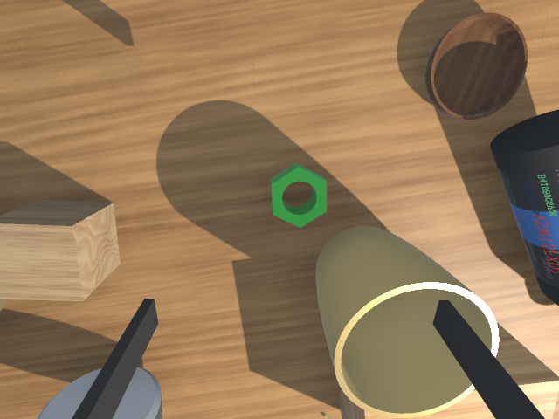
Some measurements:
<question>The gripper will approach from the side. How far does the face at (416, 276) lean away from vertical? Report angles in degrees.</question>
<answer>0 deg</answer>
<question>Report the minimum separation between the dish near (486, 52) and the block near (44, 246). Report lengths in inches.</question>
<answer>9.4in</answer>
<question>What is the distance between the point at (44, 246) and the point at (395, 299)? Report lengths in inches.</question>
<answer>9.9in</answer>
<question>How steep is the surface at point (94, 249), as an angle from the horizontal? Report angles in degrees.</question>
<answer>90 deg</answer>
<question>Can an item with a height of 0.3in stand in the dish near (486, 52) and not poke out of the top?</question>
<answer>yes</answer>
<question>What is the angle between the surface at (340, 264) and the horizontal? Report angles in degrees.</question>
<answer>87 deg</answer>
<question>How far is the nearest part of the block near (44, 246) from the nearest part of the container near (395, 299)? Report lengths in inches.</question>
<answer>6.0in</answer>
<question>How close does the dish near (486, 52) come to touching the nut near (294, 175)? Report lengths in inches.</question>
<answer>3.5in</answer>
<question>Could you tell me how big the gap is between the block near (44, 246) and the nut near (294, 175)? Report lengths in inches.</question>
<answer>4.7in</answer>
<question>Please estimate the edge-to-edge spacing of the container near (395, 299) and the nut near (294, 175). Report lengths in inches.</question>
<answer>1.0in</answer>
